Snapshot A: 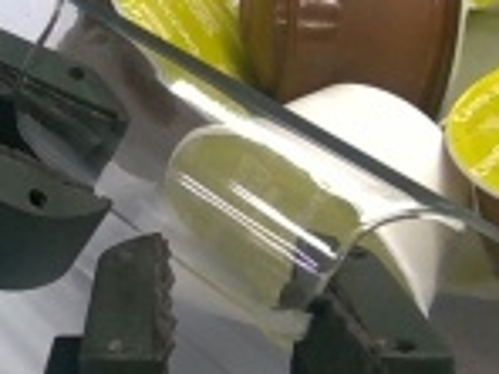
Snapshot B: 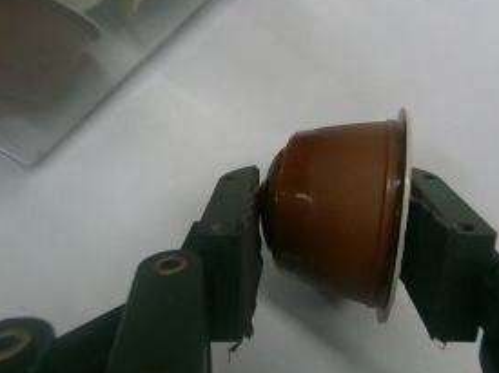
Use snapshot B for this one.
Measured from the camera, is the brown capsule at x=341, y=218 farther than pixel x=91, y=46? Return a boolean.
False
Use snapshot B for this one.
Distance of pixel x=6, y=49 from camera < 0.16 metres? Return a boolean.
True
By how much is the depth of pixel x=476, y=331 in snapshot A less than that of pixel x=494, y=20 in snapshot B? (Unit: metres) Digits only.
0.061
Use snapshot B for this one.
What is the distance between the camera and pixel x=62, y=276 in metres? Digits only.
0.128
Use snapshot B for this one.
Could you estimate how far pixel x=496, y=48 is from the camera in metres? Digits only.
0.152
